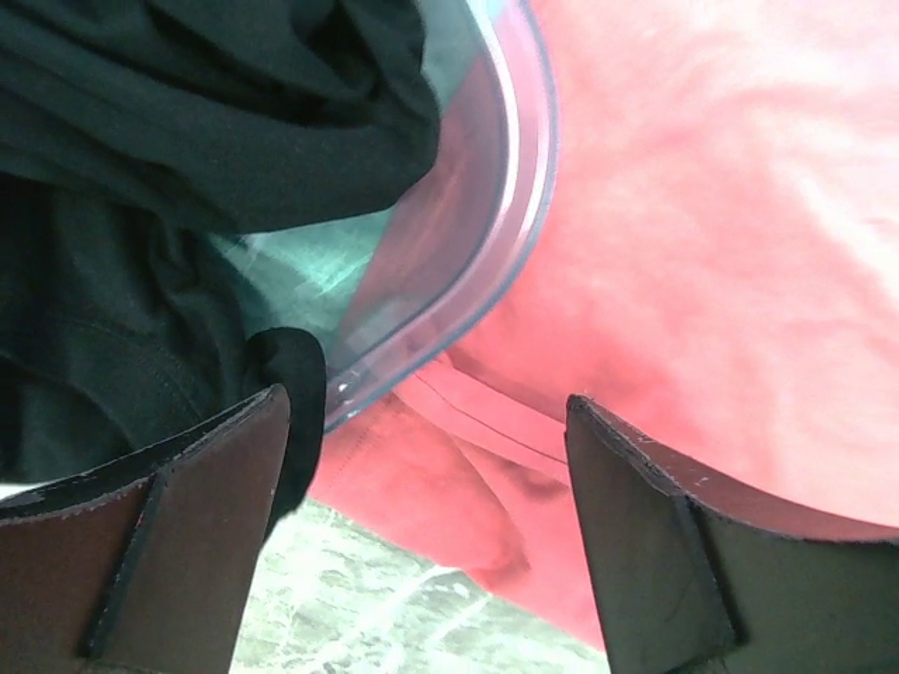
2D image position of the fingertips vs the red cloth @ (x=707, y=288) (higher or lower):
lower
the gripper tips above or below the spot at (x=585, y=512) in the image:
above
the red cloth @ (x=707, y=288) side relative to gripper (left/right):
right
